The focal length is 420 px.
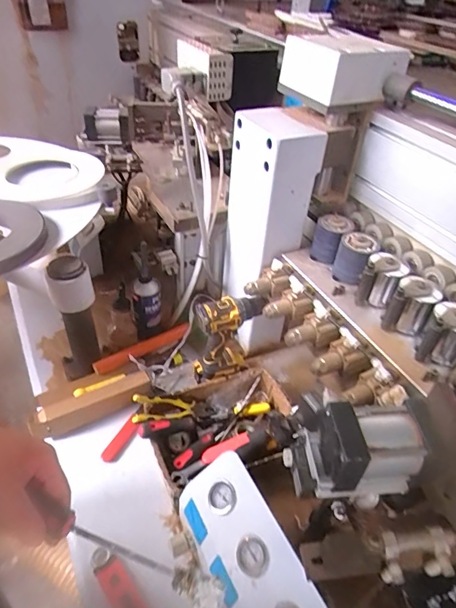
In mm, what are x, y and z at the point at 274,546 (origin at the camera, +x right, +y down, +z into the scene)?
(62, 326, 561)

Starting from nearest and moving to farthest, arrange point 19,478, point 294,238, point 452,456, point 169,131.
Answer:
point 19,478, point 452,456, point 294,238, point 169,131

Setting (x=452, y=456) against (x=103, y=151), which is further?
(x=103, y=151)

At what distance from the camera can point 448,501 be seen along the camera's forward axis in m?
0.47

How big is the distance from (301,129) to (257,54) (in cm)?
28.0

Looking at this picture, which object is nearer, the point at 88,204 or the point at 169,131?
the point at 88,204

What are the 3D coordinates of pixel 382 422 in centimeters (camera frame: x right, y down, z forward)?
(17.6, 13.5, 47.4)

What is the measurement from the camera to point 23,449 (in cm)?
41.7

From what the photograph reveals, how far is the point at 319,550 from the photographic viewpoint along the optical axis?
0.47 meters

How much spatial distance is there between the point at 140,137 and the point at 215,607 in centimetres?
109.1

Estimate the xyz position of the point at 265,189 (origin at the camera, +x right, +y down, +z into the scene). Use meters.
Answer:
(0.067, -0.205, 0.747)

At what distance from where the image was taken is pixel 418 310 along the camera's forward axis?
0.69 m

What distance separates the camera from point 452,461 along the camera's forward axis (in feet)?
1.50

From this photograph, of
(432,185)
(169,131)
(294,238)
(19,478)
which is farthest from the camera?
(169,131)

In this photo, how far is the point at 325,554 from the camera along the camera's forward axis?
467mm

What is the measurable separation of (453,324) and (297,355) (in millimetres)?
430

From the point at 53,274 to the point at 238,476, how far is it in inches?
18.99

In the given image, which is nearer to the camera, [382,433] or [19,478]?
[19,478]

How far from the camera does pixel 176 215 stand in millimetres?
910

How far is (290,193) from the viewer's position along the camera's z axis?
76.8 centimetres

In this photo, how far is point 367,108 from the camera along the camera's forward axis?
694 mm

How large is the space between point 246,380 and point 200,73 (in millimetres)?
631

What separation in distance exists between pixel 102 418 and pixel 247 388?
0.31m
